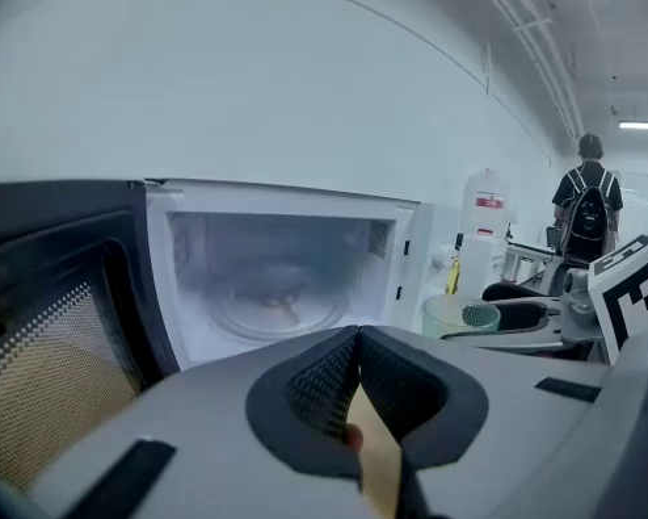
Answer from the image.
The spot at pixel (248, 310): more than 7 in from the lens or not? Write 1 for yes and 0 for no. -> 1
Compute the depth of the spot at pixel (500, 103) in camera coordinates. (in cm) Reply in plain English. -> From the viewpoint of this photo, the spot at pixel (500, 103) is 101.6 cm away.
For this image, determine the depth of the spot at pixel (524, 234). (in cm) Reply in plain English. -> Relative to the camera, the spot at pixel (524, 234) sits at a depth of 175.9 cm.
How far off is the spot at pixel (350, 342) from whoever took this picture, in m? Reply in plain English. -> The distance between the lens and the spot at pixel (350, 342) is 0.098 m.
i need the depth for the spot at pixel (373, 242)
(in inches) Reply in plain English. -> Along the camera's viewing axis, the spot at pixel (373, 242) is 12.6 in out.
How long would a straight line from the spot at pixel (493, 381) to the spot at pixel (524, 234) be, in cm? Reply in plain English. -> The Euclidean distance from the spot at pixel (493, 381) to the spot at pixel (524, 234) measures 300.8 cm.
